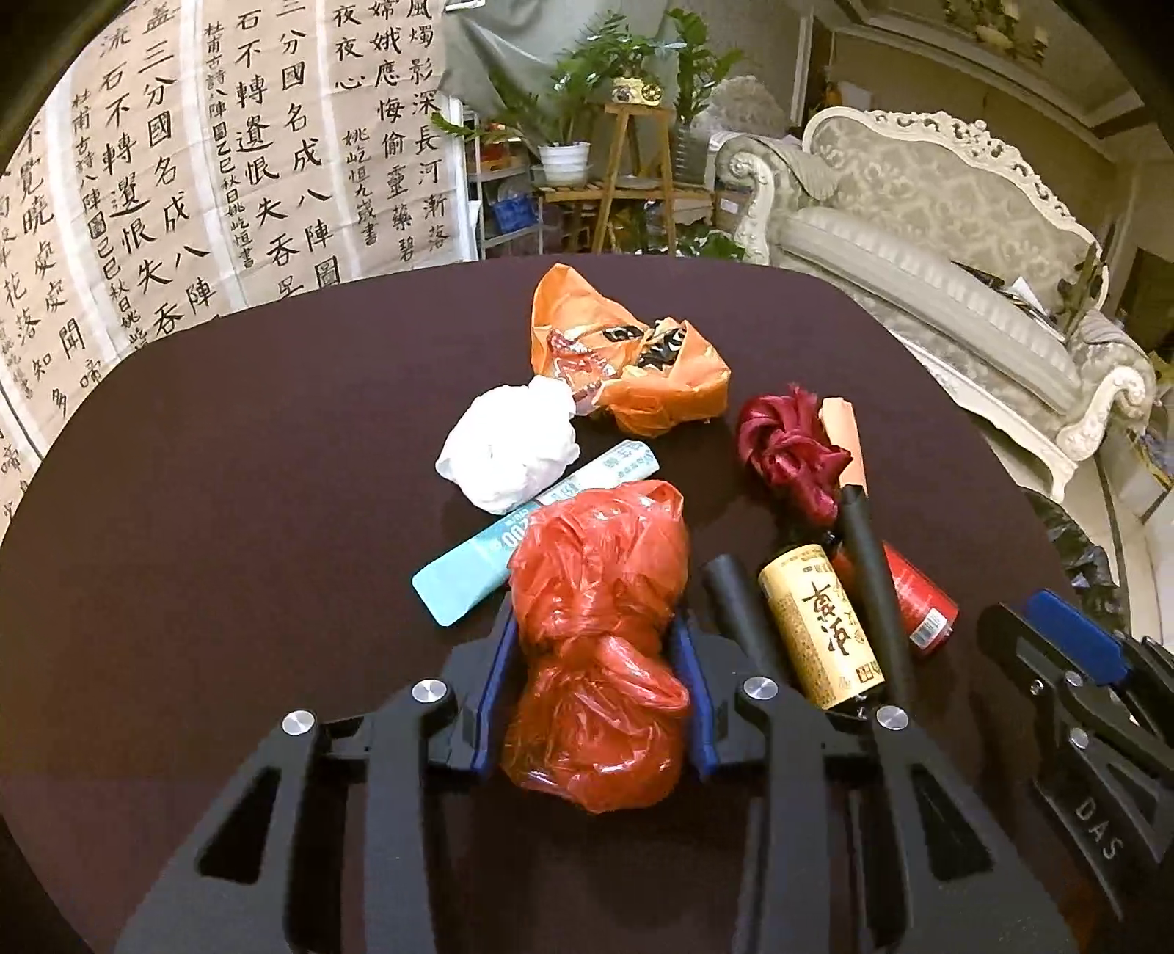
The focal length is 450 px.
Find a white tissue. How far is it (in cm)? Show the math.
Pixel: (511, 445)
Edge pixels: (467, 497), (565, 383)
Span in the image = sqrt((565 - 467)**2 + (497 - 383)**2) = 150 px
True span ~ 5.0 cm
Distance = focal length * true span / span in the image = 450 * 5.0 / 150 = 15.0 cm
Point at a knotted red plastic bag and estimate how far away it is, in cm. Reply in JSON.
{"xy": [601, 561], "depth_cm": 9.5}
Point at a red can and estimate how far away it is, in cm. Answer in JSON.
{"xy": [927, 610], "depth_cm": 11.0}
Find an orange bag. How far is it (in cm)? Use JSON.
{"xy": [658, 376], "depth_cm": 16.2}
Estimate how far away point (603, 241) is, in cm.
128.5
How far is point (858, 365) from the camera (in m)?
0.24
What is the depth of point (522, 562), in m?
0.10
